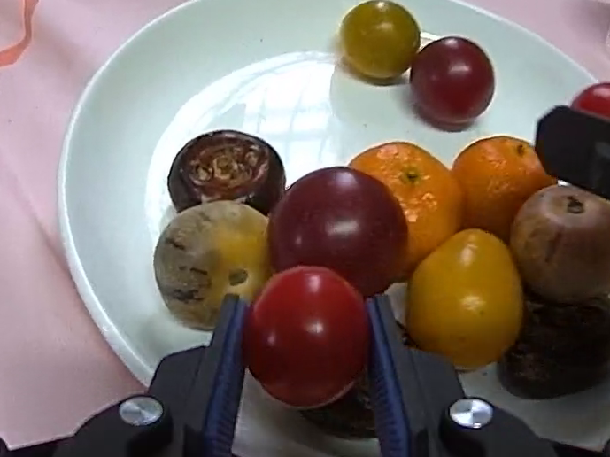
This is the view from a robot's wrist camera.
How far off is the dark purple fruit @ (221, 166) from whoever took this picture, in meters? about 0.188 meters
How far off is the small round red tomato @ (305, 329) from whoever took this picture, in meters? about 0.103 meters
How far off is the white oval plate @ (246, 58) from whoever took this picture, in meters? about 0.257 meters
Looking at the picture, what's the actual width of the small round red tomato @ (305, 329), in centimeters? about 2.6 centimeters
